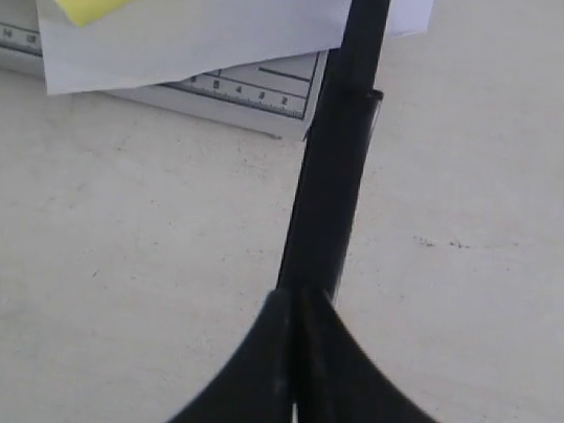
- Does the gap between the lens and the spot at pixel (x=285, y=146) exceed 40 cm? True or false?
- False.
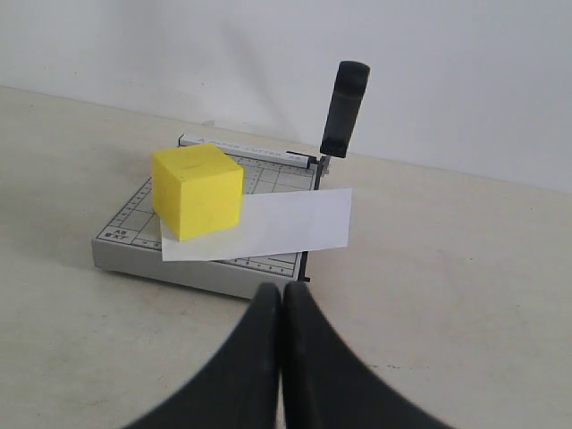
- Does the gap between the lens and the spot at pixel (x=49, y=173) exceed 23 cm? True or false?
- True.
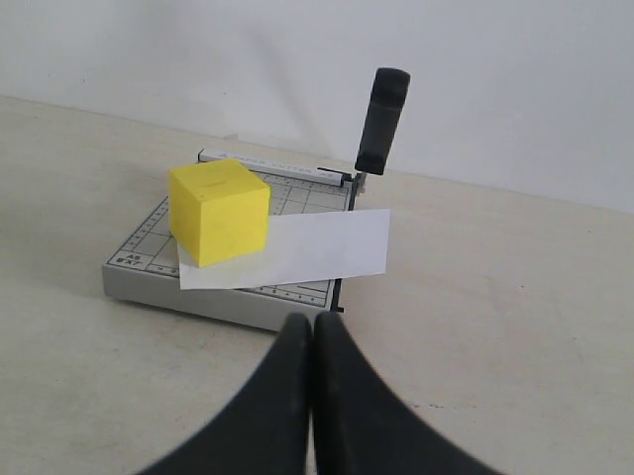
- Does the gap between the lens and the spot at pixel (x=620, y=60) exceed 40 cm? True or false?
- True.
